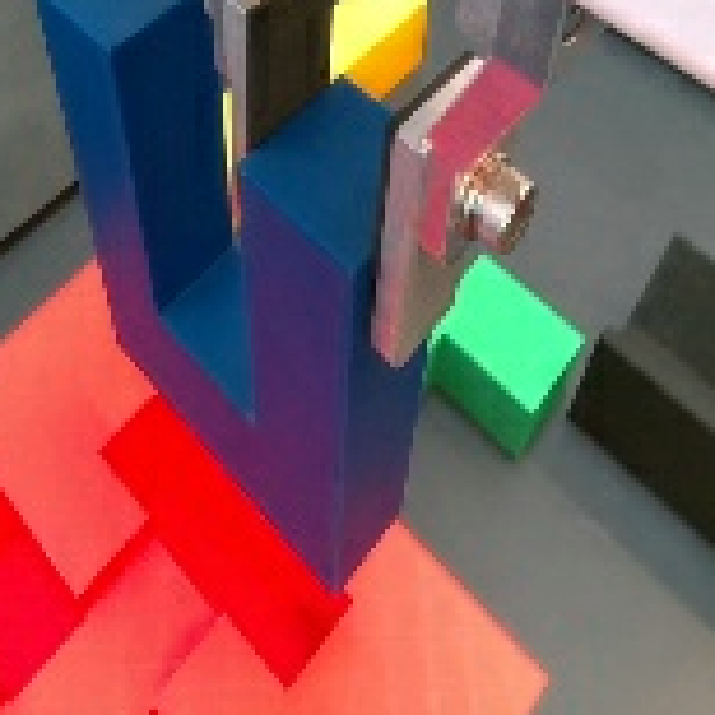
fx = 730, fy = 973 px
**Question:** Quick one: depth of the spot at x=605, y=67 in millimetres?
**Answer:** 506 mm

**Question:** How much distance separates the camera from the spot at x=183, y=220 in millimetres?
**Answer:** 204 mm

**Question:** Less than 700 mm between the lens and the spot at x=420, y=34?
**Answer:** yes

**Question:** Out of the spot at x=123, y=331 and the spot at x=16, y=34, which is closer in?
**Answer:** the spot at x=123, y=331

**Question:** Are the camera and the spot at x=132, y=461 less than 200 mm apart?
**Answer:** no

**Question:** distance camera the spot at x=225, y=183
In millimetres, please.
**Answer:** 212 mm

